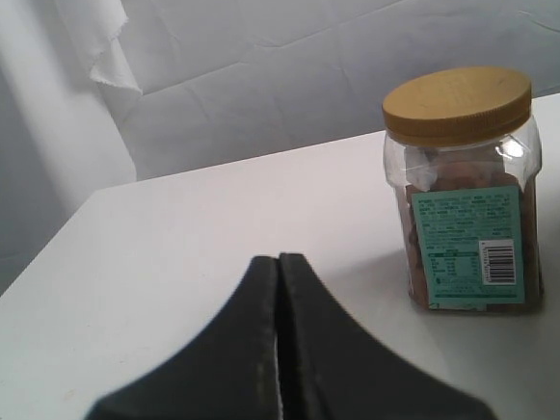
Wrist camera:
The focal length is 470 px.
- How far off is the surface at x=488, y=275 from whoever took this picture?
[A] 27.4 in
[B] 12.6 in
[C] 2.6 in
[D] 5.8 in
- B
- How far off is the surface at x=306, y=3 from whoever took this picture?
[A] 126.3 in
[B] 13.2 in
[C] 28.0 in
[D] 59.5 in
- C
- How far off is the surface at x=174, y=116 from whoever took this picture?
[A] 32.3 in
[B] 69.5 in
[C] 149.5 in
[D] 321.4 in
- A
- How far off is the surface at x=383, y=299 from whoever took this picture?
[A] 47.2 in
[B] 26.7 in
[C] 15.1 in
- C
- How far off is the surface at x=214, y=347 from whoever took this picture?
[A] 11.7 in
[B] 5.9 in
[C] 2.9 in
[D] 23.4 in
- C
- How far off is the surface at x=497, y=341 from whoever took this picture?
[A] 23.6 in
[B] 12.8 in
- B
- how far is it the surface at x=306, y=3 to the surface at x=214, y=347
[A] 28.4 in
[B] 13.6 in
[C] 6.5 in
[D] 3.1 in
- A
